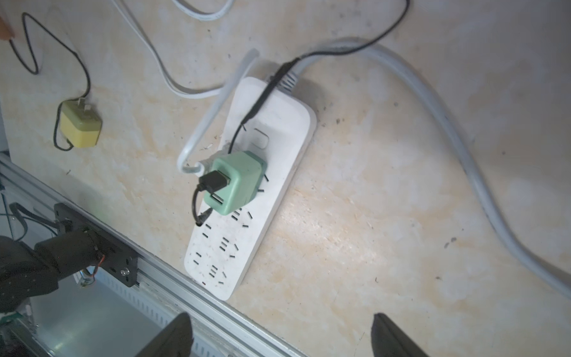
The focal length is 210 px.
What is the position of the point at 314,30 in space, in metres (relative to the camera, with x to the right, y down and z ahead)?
(0.023, -0.111, 0.181)

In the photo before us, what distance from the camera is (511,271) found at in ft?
0.537

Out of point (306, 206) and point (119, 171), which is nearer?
point (306, 206)

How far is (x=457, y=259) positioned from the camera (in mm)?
176

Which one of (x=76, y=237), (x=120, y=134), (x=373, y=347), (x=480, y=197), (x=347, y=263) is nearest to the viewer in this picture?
(x=373, y=347)

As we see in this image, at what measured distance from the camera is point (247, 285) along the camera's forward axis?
0.268m

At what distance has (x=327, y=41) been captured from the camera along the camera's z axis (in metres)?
0.178

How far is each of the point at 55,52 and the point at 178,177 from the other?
10.10 inches

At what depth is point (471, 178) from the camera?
16.1 cm

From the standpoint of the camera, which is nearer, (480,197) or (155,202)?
(480,197)

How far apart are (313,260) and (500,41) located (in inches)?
8.33

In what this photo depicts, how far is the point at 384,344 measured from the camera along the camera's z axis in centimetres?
7.8

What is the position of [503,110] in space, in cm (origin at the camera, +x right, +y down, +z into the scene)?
(14.6, -4.2, 14.8)

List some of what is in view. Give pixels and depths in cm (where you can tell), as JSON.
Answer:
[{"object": "pale grey cord", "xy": [443, 124]}, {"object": "white cord", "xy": [198, 92]}, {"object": "green adapter", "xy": [238, 180], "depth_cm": 15.4}, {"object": "black cable", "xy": [261, 97]}, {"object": "power strip", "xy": [244, 249], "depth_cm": 22.1}]

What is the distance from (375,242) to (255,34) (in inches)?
8.22

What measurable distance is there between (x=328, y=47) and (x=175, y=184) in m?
0.232

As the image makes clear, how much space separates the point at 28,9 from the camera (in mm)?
312

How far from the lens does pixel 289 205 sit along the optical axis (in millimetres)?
221
